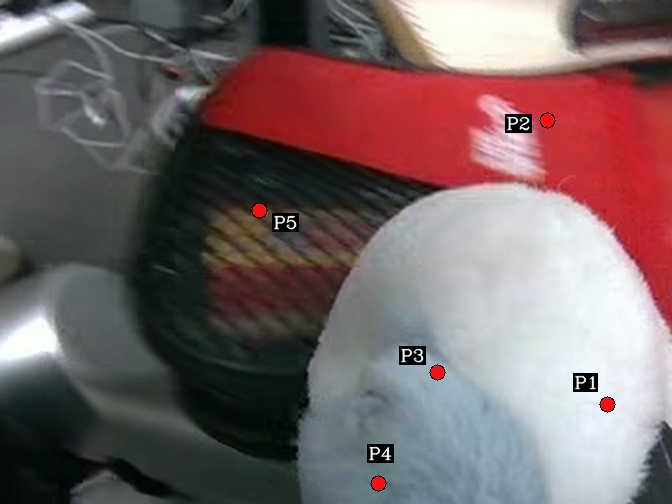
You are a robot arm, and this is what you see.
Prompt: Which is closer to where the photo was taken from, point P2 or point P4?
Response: Of point P2 and point P4, the one in front from the camera's view is point P4.

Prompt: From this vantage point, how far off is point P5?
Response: The z-distance from the camera to point P5 is 18.2 cm.

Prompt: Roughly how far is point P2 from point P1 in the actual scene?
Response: The direct distance between point P2 and point P1 works out to 14.8 cm.

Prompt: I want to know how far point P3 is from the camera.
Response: From the lens, point P3 is about 6.4 cm away.

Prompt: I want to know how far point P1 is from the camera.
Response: The camera is separated from point P1 by 6.3 cm.

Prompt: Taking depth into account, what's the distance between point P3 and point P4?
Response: A straight line from point P3 to point P4 would be 1.1 cm long.

